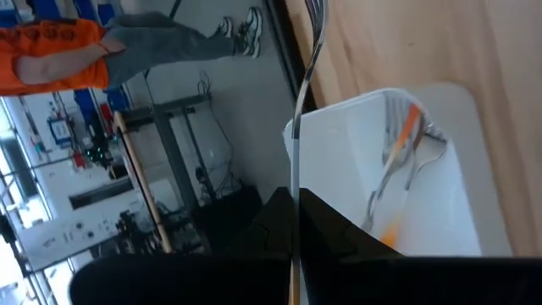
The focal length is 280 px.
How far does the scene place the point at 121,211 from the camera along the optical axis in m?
3.064

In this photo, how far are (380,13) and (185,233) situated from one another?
2.661m

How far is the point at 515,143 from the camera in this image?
19.0 cm

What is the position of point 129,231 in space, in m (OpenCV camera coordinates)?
(-1.393, 0.746, 2.658)

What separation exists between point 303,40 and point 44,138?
412.6 centimetres

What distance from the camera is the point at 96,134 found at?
3.161 m

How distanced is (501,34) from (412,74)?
0.209ft

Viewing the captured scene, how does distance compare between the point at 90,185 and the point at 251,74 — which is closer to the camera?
the point at 251,74

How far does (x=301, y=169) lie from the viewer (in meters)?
0.269

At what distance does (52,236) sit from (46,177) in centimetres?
77.3

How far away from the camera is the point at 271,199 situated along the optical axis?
3.63 inches

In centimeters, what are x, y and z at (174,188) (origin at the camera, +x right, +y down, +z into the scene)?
(-99.7, 33.5, 276.5)

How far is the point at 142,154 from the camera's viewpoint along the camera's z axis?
2613 millimetres

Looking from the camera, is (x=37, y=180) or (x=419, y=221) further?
(x=37, y=180)

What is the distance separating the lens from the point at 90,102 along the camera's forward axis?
3.649m

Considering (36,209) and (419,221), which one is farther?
(36,209)

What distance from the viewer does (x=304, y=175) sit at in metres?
0.271
